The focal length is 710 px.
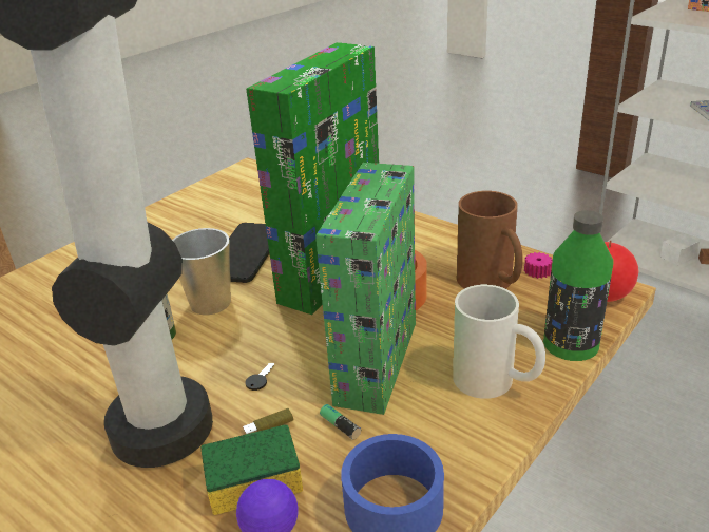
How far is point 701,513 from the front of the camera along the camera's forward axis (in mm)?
1369

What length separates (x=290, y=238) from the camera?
2.842ft

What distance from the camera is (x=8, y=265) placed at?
6.018 ft

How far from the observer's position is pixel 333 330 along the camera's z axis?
71.5 cm

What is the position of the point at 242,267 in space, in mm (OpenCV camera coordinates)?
(-160, 2, 1010)

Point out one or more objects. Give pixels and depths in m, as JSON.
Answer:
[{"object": "key", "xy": [259, 379], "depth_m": 0.815}, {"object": "cup", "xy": [205, 271], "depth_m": 0.886}, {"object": "plug", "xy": [269, 421], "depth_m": 0.749}, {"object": "box", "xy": [368, 284], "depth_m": 0.671}]

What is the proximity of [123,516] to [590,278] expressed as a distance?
525 millimetres

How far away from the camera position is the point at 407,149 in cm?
290.3

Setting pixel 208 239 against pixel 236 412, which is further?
pixel 208 239

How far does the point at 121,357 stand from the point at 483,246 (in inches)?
18.15

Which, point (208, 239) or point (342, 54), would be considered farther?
point (208, 239)

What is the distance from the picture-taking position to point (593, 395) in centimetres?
165.5

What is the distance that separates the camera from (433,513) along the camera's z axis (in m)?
0.616

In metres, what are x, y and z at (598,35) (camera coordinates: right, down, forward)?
(0.819, -0.773, 2.378)

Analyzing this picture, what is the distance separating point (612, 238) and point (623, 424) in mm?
798

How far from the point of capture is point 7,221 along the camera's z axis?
8.419 feet

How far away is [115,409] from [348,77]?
18.28 inches

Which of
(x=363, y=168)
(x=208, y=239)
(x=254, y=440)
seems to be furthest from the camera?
(x=208, y=239)
